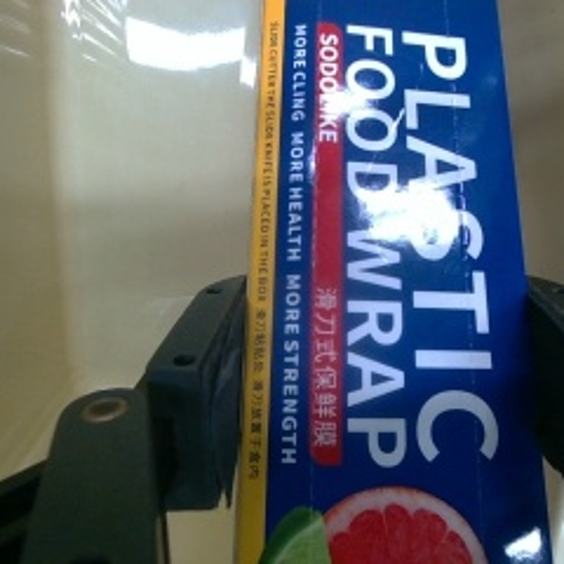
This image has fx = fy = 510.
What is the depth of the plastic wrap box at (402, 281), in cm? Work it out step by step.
Actual size ≈ 4.4 cm
Edges: (276, 281), (525, 281)
Size in the image = 525 − 276 = 249 px
Depth = focal length × actual size / size in the image = 510 × 4.4 / 249 = 9.0 cm
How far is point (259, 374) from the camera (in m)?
0.084
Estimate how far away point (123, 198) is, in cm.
21.8
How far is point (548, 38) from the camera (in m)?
0.097
